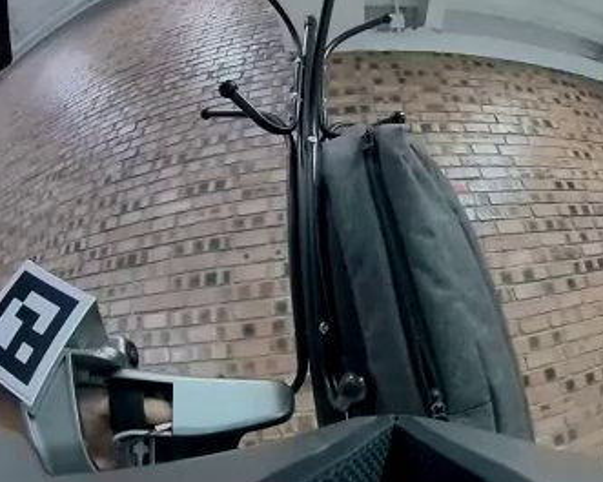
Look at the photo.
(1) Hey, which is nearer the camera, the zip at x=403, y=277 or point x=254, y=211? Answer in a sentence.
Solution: Of the zip at x=403, y=277 and point x=254, y=211, the lower depth value goes to the zip at x=403, y=277.
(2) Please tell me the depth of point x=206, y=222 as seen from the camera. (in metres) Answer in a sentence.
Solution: By my estimate, point x=206, y=222 is 1.015 metres from the camera.
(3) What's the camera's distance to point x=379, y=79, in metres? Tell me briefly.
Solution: From the lens, point x=379, y=79 is about 1.133 metres away.
